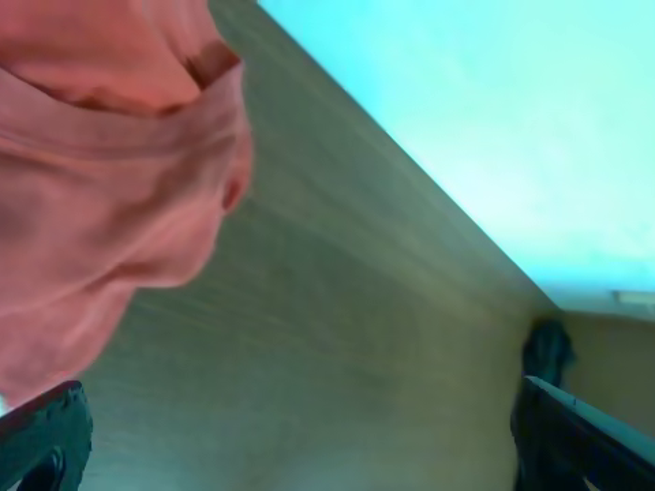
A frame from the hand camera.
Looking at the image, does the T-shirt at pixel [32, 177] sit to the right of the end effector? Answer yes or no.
no

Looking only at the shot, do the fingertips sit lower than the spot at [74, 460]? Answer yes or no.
No.

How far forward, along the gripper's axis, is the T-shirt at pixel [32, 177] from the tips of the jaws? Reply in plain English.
Along the gripper's pointing direction, the T-shirt at pixel [32, 177] lies ahead of the fingertips by 8.0 cm.

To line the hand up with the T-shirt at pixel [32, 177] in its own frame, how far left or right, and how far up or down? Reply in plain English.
To line the gripper up with the T-shirt at pixel [32, 177] in its own frame, it should move 9.6 cm left and 2.5 cm up.

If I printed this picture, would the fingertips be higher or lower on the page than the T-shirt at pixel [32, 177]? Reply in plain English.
The fingertips are lower in the picture.

